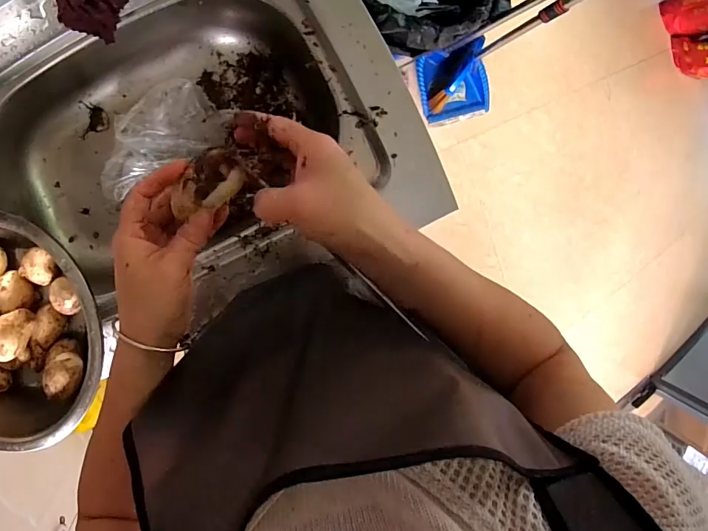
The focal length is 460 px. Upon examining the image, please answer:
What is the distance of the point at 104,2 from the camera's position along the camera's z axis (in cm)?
41.2

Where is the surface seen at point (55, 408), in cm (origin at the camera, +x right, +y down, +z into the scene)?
(-34.7, 17.9, 43.8)

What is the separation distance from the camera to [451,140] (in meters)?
1.364

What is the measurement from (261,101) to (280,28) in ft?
0.391

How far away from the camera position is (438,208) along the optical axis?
1.877 ft

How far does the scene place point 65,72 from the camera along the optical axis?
532mm

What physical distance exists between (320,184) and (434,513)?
0.190 metres

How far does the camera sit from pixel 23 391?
43.0 centimetres

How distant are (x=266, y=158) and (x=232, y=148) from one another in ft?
0.118

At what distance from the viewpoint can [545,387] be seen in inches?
11.92

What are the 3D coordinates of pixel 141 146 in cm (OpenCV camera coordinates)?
(-26.8, -15.7, 52.4)

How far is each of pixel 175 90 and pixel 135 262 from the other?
0.382 metres

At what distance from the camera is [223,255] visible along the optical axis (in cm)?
51.8

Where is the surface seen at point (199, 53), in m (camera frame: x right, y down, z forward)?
(-0.219, -0.325, 0.607)

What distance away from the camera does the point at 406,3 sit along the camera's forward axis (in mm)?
910

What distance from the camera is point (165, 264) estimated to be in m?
0.283

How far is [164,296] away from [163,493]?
131 millimetres
